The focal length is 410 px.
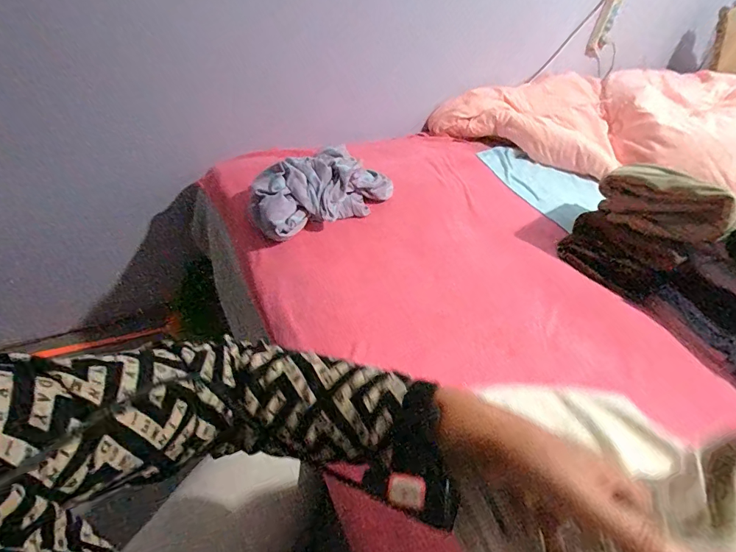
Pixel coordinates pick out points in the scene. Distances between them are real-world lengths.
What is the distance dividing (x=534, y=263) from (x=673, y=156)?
2.076 ft

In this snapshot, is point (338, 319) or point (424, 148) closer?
point (338, 319)

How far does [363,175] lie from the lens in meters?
0.916

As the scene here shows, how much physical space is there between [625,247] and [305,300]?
0.638 m

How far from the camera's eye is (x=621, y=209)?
80.9 centimetres

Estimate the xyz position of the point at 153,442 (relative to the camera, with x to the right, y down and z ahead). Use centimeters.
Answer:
(-14.3, 11.1, 28.0)

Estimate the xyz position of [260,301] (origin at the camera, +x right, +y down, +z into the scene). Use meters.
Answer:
(-0.178, 0.042, 0.696)

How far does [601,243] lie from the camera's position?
0.845m

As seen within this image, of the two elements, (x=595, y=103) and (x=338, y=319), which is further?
(x=595, y=103)

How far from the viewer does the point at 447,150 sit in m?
1.210

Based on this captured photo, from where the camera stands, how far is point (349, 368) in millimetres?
339

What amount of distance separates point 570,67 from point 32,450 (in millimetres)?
1762

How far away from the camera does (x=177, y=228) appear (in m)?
0.911

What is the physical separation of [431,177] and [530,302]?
0.454m

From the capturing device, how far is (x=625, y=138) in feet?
3.931

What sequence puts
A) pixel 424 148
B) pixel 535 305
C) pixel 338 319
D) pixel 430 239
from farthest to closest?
pixel 424 148, pixel 430 239, pixel 535 305, pixel 338 319

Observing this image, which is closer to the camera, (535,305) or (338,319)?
(338,319)

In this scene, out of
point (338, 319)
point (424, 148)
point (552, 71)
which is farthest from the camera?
point (552, 71)

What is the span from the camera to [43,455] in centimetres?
22.7

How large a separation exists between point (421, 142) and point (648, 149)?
25.15 inches

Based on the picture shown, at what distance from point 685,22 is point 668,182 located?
1.372m

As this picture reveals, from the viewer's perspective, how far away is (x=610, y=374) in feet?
2.182

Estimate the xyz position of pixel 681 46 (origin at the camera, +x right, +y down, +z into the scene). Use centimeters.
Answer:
(129.0, -94.4, 167.4)
